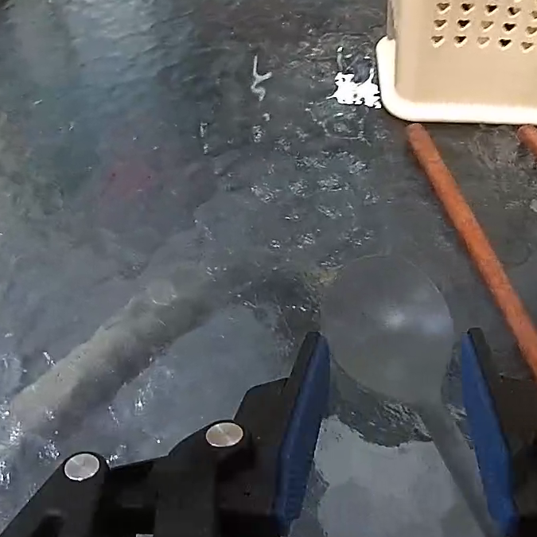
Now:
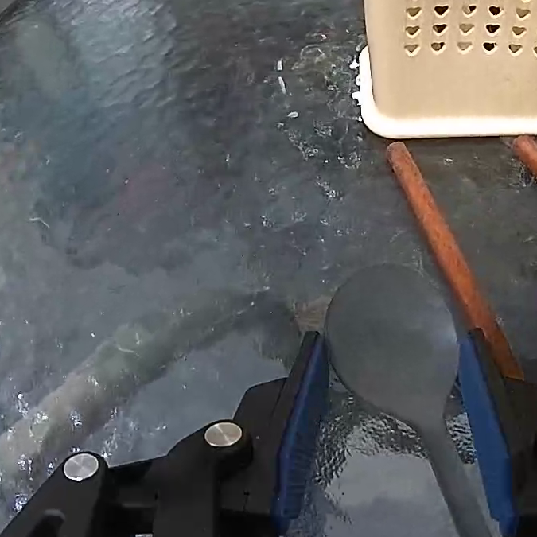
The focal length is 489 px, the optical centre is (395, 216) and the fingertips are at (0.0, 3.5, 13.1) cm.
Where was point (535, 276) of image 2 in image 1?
out of view
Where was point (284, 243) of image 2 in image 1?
[299, 216]
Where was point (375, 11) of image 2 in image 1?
[407, 5]
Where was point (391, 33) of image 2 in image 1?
[419, 25]
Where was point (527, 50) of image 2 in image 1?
[536, 48]
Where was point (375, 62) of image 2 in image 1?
[400, 51]
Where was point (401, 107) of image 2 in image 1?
[421, 93]
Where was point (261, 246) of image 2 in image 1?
[274, 219]
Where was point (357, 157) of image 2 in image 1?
[378, 136]
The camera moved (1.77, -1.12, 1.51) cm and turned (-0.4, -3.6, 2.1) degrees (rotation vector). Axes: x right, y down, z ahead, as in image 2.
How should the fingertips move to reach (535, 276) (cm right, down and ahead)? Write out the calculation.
Same point in image 1: out of view, so can't triangulate
Depth ~ 14.8 cm
Right of the camera ~ 4.4 cm
Down from the camera ~ 1.9 cm
From the fingertips = (right, down, depth) - fingertips = (4.4, 1.9, 14.8) - (0.0, 3.5, 13.1) = (4.4, -1.6, 1.7) cm
Between the fingers? no
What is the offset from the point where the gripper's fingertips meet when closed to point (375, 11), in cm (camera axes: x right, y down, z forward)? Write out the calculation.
Same point in image 1: (407, 5)
Lens distortion: large, but it has little effect on this depth
Corrected for the turn = (407, 5) rotated by (0.4, 3.6, -2.1) degrees = (430, -1)
Disparity in x = 430 - 375 = 55 px
Pixels from centre = 430 - 395 = 35 px
Depth = (focal length * move right - pixels from centre * move ahead) / disparity = (489 * 1.77 - 35 * 1.51) / 55 = (865.53 - 52.85) / 55 = 812.68 / 55 = 14.8 cm
Right of the camera ~ -0.6 cm
Down from the camera ~ -6.6 cm
From the fingertips = (right, down, depth) - fingertips = (-0.6, -6.6, 14.8) - (0.0, 3.5, 13.1) = (-0.6, -10.1, 1.7) cm
Between the fingers? no
